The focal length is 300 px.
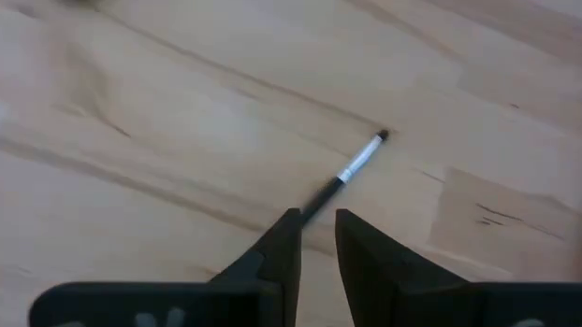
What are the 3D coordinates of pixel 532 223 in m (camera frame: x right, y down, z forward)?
(0.130, 0.032, 0.161)

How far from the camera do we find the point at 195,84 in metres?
0.152

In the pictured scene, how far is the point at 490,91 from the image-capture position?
0.554ft

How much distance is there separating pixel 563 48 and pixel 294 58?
0.159m

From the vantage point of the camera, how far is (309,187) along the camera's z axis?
152mm

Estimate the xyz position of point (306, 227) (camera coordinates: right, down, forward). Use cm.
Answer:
(0.8, 3.1, 14.9)

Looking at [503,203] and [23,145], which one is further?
[503,203]

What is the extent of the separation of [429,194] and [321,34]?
102 millimetres

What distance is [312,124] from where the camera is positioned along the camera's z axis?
15.6 cm

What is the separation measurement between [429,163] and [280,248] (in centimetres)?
11.6

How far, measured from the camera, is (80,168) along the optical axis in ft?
0.465

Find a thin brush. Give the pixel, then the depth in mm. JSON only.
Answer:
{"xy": [349, 172], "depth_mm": 155}

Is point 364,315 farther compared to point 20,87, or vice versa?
point 20,87

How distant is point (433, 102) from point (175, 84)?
136 mm

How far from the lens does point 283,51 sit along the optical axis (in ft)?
0.523

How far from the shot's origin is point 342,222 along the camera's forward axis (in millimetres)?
94

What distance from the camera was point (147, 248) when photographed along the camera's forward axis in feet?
0.460

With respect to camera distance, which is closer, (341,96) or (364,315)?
(364,315)
